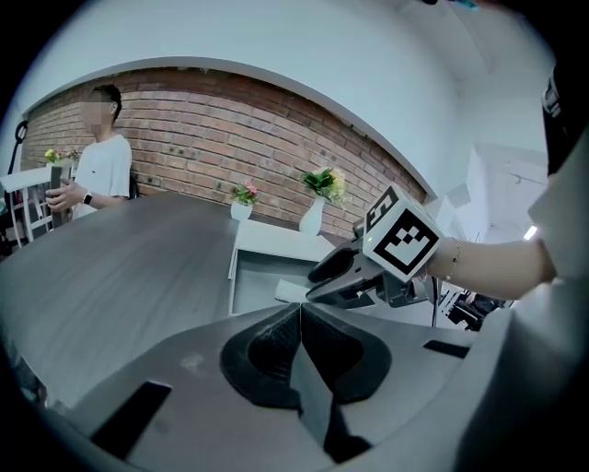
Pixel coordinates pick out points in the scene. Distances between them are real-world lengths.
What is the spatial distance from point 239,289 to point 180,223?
310 millimetres

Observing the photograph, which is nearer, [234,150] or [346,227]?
[234,150]

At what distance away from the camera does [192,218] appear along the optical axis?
0.408m

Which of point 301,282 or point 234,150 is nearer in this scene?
point 301,282

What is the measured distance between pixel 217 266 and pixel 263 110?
761 mm

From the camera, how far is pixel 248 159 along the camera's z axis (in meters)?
0.632

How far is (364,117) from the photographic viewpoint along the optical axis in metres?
0.565

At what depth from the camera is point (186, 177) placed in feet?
1.889

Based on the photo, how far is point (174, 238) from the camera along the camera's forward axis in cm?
27.1

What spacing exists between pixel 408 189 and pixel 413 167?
26.2 centimetres

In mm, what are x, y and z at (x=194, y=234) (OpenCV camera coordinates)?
(-274, -3, 326)

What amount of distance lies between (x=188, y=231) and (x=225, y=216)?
22.2 centimetres

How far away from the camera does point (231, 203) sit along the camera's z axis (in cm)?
68.8

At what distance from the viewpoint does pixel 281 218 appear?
0.794 m

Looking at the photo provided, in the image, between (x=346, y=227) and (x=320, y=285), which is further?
(x=346, y=227)

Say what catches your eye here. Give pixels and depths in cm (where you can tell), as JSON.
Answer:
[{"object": "box", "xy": [259, 280], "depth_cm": 25.2}, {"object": "white shirt", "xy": [99, 170]}]

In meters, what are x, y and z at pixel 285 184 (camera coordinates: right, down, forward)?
(-0.059, -0.279, 0.731)

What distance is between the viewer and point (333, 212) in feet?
2.854
